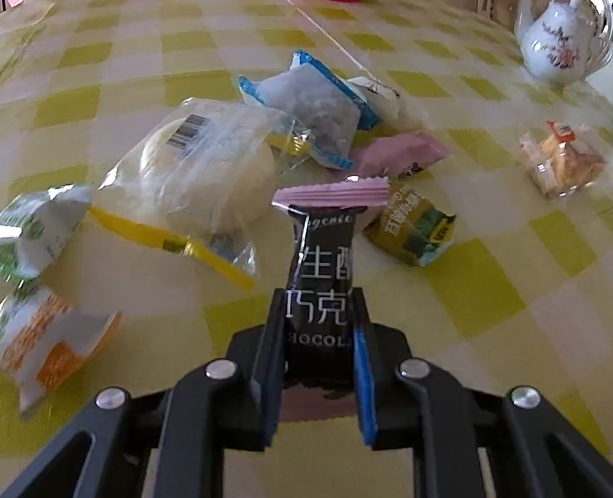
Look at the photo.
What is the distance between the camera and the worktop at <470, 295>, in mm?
approx. 185 mm
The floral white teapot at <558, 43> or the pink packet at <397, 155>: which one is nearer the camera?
the pink packet
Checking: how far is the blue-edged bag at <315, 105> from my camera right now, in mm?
approx. 198 mm
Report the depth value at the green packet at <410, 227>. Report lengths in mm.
approx. 182 mm
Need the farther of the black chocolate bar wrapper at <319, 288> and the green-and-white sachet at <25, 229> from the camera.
the green-and-white sachet
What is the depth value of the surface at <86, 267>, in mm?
approx. 155 mm
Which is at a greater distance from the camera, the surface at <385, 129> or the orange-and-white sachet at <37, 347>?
the surface at <385, 129>
